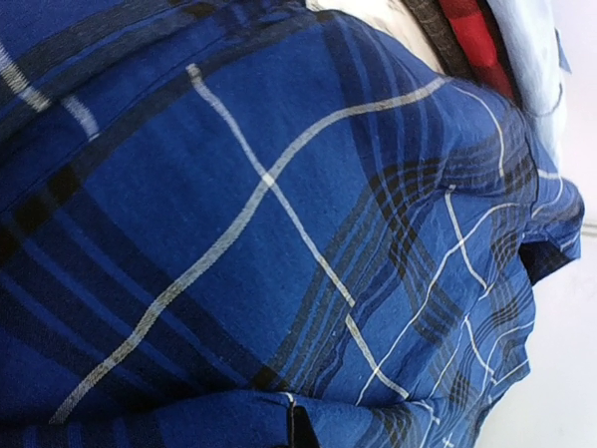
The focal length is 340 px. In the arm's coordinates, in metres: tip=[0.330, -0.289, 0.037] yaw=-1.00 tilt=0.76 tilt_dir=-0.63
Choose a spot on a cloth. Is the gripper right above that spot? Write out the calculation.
Cloth: at (464, 15)
Spot straight below the gripper: (257, 400)
Offset right in the image ≈ 0.138 m
Offset up in the image ≈ 0.174 m
Image right, in the arm's axes = (cos(yaw), sin(yaw)) = (cos(-1.00), sin(-1.00)) = (0.540, -0.841)
Image up, in the arm's axes = (-sin(yaw), cos(yaw)) = (0.841, 0.540)
Move = offset right · image right + offset up · image up = 0.138 · (0.540, -0.841) + 0.174 · (0.841, 0.540) = (0.221, -0.022) m
Goal = tip + move = (0.330, -0.289) + (0.221, -0.022) = (0.551, -0.311) m
Length of the move = √(0.221² + (-0.022)²) = 0.222 m
Lined up (within 0.02 m)? 0.222 ≥ 0.02, so no
